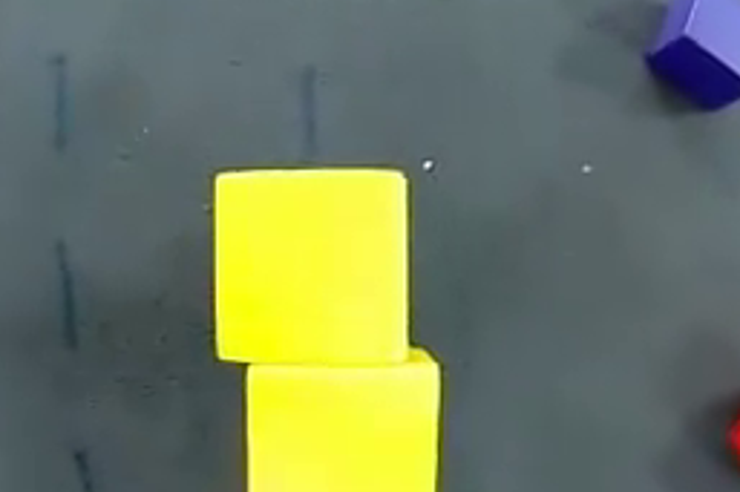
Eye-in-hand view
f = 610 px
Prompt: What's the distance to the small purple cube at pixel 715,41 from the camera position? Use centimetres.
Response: 14 centimetres.

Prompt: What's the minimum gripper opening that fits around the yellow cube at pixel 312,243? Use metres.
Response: 0.03 metres.

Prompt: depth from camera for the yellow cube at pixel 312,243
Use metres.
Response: 0.09 metres.

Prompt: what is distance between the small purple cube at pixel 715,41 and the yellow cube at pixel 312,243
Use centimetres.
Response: 15 centimetres.

